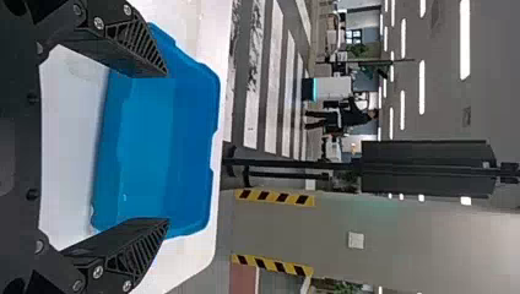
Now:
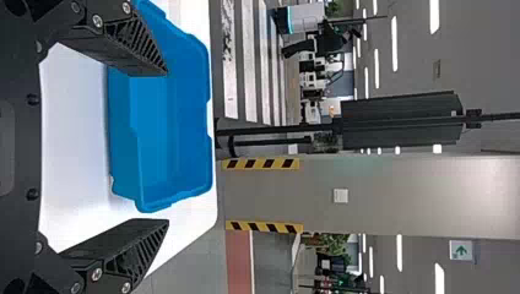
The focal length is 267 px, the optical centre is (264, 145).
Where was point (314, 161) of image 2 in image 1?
[330, 200]
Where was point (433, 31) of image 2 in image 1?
[463, 78]
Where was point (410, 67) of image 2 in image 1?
[437, 112]
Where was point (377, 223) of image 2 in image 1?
[395, 276]
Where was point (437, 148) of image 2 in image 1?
[465, 200]
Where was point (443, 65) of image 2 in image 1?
[474, 112]
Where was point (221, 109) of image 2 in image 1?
[240, 138]
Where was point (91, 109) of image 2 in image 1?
[82, 133]
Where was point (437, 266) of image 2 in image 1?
out of view
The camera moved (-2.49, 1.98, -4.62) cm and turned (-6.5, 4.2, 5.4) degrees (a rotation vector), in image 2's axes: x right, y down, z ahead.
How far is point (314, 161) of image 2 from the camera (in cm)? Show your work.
Same point in image 1: (330, 200)
Lens distortion: small
Corrected for the turn = (330, 200) rotated by (6.5, -4.2, -5.4) degrees = (312, 163)
Disparity in x = 312 - 314 = -2 px, too small to triangulate
Estimated depth ≈ 252.4 cm
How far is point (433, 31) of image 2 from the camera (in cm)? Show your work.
Same point in image 1: (463, 78)
Lens distortion: small
Corrected for the turn = (463, 78) rotated by (6.5, -4.2, -5.4) degrees = (433, 31)
Disparity in x = 433 - 433 = 0 px, too small to triangulate
Estimated depth ≈ 407.4 cm
